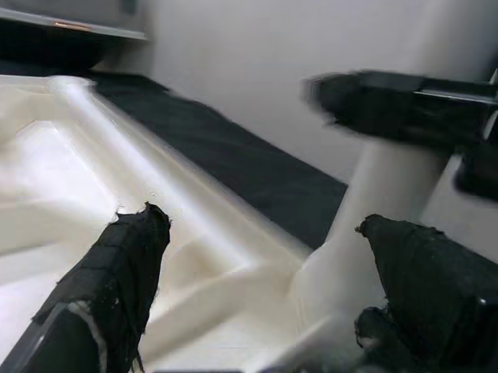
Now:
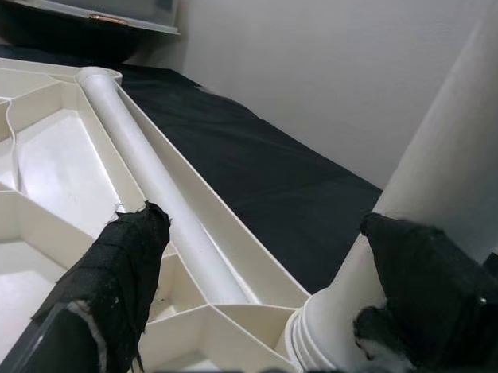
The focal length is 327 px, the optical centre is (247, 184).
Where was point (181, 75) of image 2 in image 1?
[151, 80]
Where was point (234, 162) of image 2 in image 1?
[212, 166]
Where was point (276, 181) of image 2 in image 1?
[254, 182]
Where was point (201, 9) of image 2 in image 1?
[167, 14]
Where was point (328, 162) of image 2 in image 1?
[300, 160]
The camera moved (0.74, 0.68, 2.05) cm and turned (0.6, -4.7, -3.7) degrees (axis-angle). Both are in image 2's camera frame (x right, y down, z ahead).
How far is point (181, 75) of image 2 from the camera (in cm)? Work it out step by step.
In image 1: (151, 80)
Lens distortion: small
Corrected for the turn = (151, 80) rotated by (-0.6, 4.7, 3.7) degrees = (186, 81)
Shift in y = 81 - 75 = 6 px, too small to triangulate
Depth ~ 80.6 cm
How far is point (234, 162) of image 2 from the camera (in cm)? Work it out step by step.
In image 1: (212, 166)
Lens distortion: small
Corrected for the turn = (212, 166) rotated by (-0.6, 4.7, 3.7) degrees = (240, 168)
Shift in x = 240 - 234 = 6 px, too small to triangulate
Depth ~ 41.2 cm
